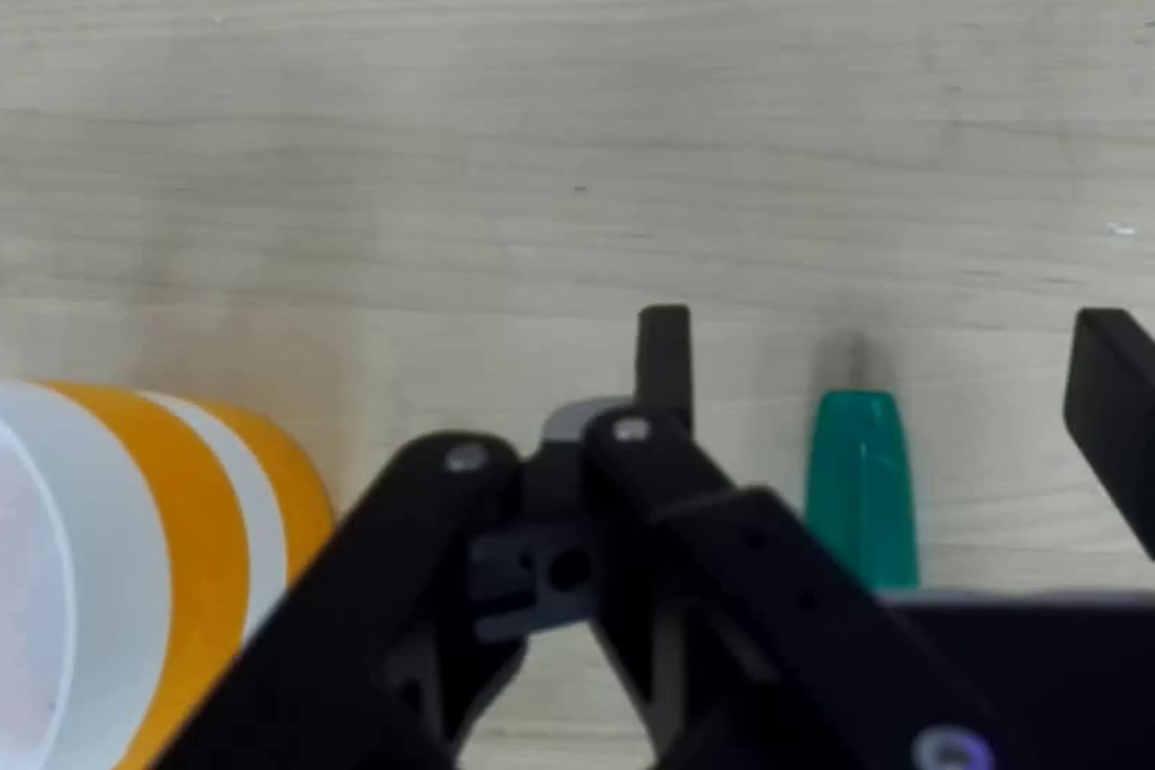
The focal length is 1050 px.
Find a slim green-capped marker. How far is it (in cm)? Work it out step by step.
Location: (863, 492)
Edges: (806, 492), (911, 486)
Size in pixels = √((911 - 806)² + (492 - 486)²) = 105 px
Real size ≈ 2.0 cm
Depth = focal length × real size / size in pixels = 1050 × 2.0 / 105 = 20.0 cm
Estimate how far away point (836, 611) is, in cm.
8.6
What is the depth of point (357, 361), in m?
0.223
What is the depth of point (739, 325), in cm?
21.6
